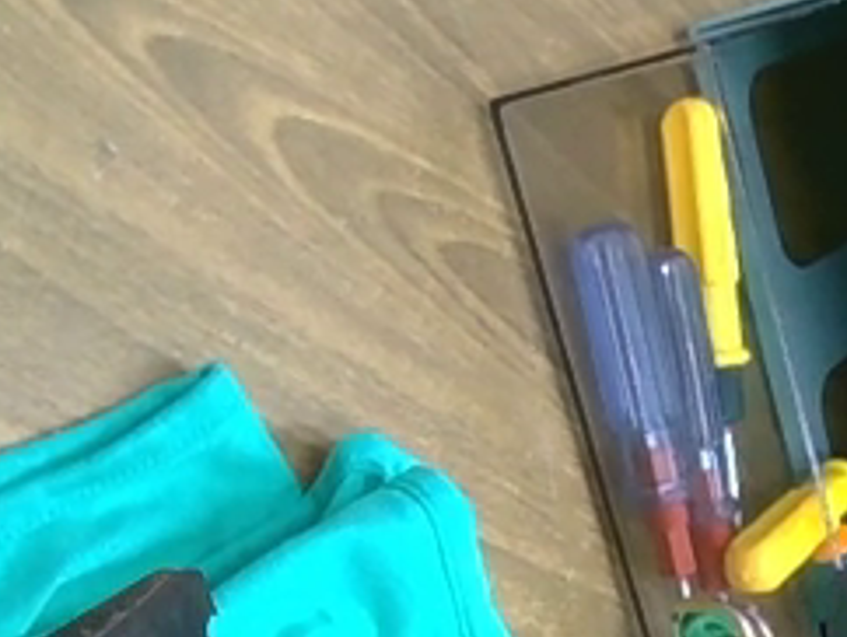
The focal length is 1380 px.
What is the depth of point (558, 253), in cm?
38.9
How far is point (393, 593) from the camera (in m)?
0.299
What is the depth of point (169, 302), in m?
0.296
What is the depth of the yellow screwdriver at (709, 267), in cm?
41.5
